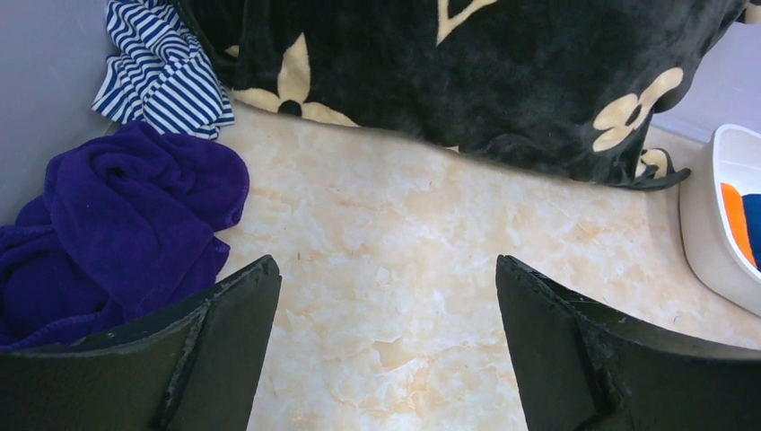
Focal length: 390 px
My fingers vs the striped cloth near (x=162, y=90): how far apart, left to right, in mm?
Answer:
left: 219 mm
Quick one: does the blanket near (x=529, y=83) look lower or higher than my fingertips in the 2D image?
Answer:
higher
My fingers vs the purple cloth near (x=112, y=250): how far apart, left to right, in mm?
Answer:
left: 220 mm
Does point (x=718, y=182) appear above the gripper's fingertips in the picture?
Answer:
yes
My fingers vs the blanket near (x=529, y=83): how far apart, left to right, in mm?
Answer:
right: 145 mm
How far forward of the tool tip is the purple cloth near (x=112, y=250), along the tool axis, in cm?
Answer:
9.5 cm
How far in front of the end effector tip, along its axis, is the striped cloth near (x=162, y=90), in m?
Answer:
0.254 m
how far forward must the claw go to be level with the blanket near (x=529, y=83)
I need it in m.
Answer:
0.275 m
